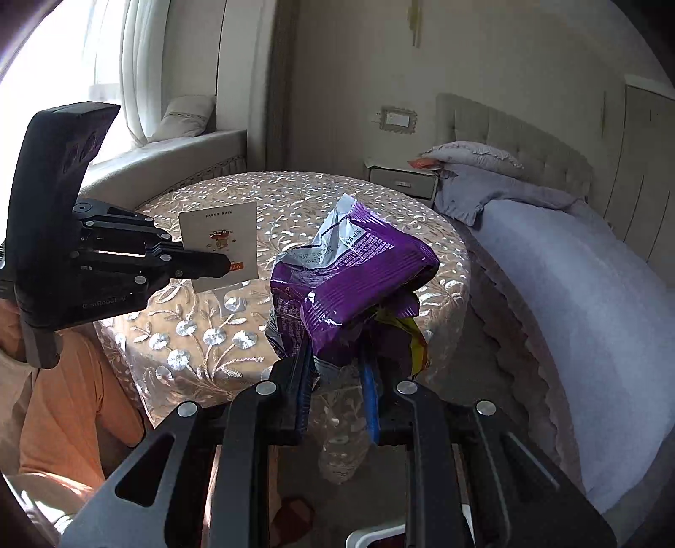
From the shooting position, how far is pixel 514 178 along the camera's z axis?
4.516ft

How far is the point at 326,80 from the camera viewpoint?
1449 mm

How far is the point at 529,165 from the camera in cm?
156.7

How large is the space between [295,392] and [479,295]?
1185mm

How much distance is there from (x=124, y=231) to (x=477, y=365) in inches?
41.76

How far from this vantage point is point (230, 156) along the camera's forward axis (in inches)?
44.05

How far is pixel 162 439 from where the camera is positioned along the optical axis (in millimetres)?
49

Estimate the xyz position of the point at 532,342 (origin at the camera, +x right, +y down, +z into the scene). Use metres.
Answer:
(0.629, 0.212, 0.638)

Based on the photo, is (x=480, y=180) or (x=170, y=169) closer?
(x=170, y=169)

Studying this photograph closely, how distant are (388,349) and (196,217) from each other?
0.136m

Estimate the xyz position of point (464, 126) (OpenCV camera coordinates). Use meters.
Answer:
(0.939, -1.098, 1.493)

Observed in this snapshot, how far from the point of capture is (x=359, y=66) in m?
1.383

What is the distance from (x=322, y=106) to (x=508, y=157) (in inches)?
52.01

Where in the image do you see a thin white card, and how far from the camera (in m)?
(220, 244), 0.162 m

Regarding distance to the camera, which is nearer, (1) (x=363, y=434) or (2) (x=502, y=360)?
(1) (x=363, y=434)

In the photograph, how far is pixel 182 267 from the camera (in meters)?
0.141

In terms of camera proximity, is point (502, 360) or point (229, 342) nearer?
point (229, 342)

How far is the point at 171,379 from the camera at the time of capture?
194mm
